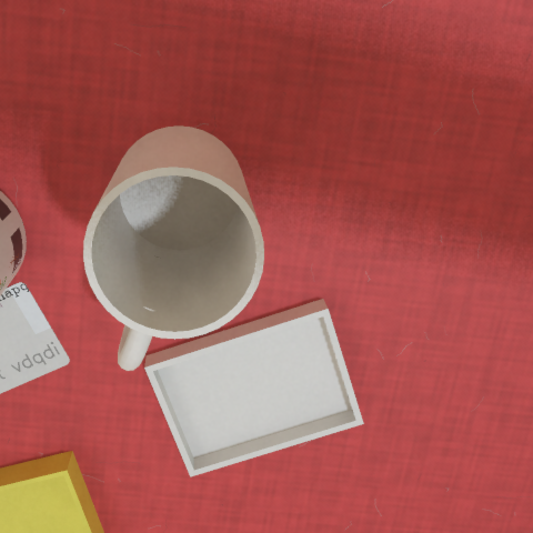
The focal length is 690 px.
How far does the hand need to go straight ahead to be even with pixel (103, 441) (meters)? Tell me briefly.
That'd be 0.260 m.
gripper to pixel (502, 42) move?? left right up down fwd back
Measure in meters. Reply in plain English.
0.142 m right, 0.060 m up and 0.268 m forward from the fingertips.
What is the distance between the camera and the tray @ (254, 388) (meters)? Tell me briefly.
Estimated at 0.393 m.
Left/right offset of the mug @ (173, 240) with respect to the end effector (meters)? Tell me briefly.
Roughly 0.020 m left for the mug @ (173, 240).
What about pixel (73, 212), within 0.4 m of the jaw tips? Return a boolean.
True
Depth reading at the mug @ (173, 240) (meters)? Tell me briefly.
Around 0.362 m.
